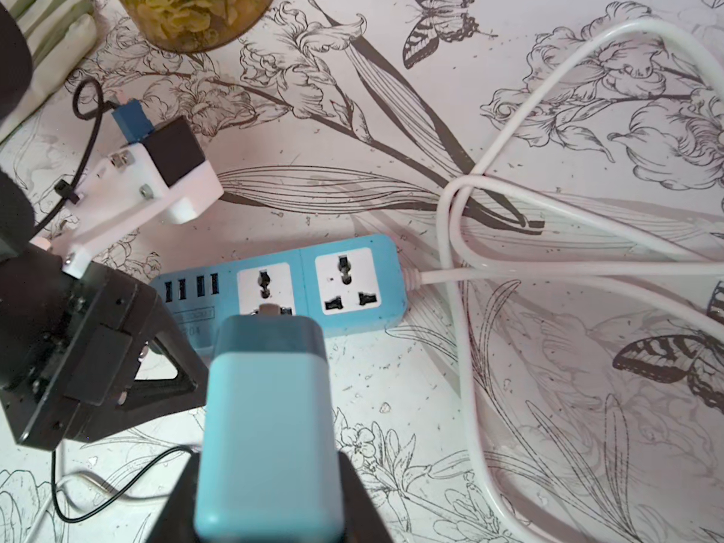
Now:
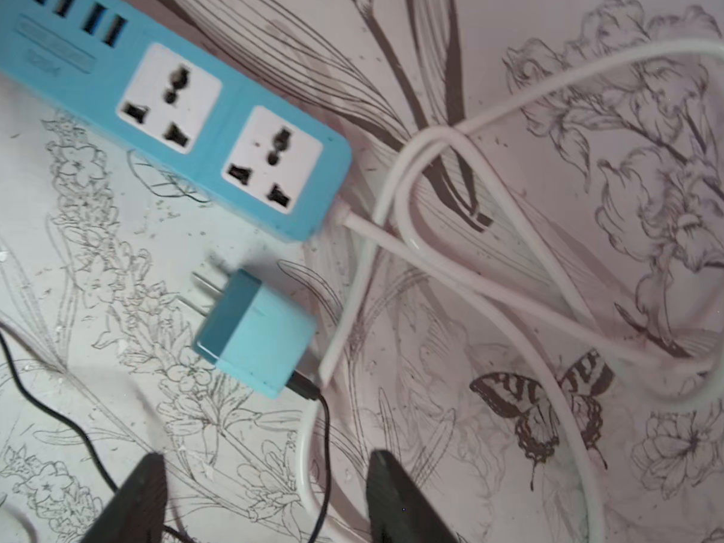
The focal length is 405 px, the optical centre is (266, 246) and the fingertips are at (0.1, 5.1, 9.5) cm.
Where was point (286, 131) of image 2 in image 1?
[342, 258]
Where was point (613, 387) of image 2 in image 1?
out of view
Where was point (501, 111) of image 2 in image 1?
[499, 145]
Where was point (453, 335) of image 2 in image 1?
[568, 327]
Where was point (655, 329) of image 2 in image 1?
out of view
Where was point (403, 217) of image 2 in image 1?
[466, 252]
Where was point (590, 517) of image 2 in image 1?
out of view
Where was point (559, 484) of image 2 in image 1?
out of view
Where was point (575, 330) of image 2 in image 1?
[687, 269]
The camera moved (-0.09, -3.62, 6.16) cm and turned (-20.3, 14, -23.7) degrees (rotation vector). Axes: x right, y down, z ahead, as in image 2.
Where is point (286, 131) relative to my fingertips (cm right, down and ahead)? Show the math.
Match in image 1: (342, 258)
Lens distortion: small, but non-square pixels can throw off triangulation
Estimated depth ≈ 17.5 cm
Right of the camera ≈ 0.8 cm
Down from the camera ≈ -4.6 cm
Offset = (right, down, depth) - fingertips = (0.8, -4.6, 17.5) - (0.1, 5.1, 9.5) = (0.7, -9.7, 8.0) cm
If I closed now, would that point be between the fingertips? no
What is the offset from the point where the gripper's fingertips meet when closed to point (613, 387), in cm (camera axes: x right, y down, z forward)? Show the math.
Match in image 1: out of view, so can't triangulate
Estimated depth ≈ 22.7 cm
Right of the camera ≈ 19.5 cm
Down from the camera ≈ 7.4 cm
Offset = (right, down, depth) - fingertips = (19.5, 7.4, 22.7) - (0.1, 5.1, 9.5) = (19.4, 2.3, 13.2) cm
If I closed now, would that point be between the fingertips? no
